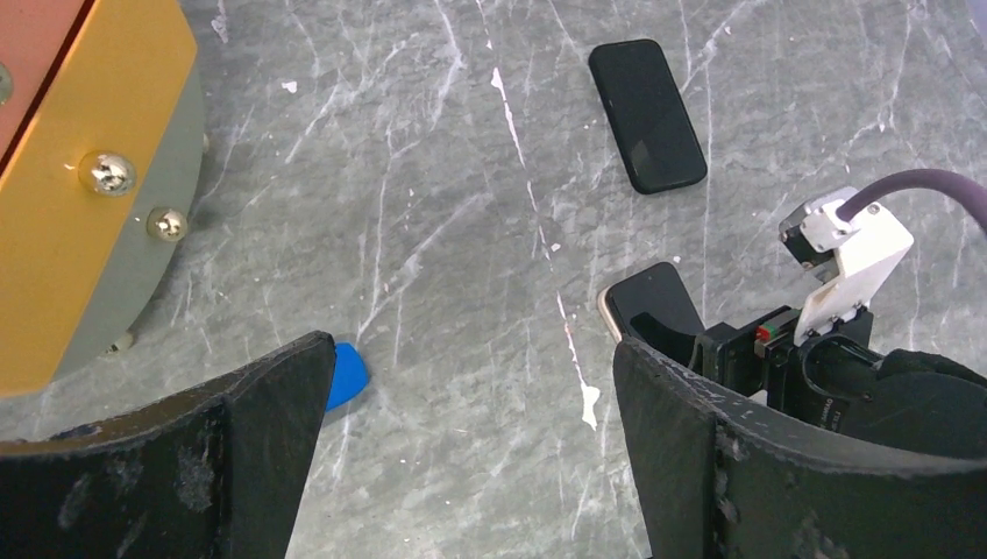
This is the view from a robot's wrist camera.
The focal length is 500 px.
Query: Sanity check: how long is the phone seen at (659, 148) really, in m?
Result: 0.151
